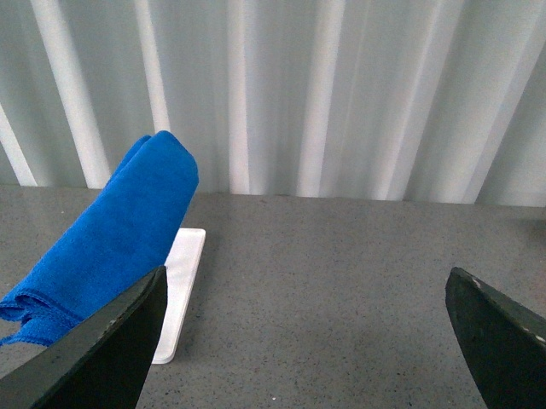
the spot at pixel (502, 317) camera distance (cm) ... 7.8
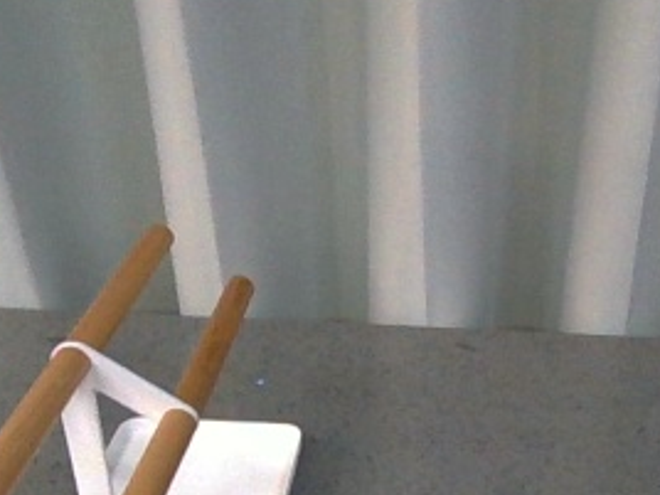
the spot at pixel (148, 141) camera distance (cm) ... 69.6
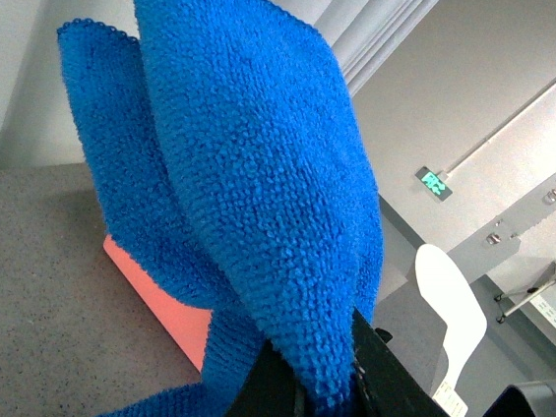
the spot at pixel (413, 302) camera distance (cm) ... 104.9
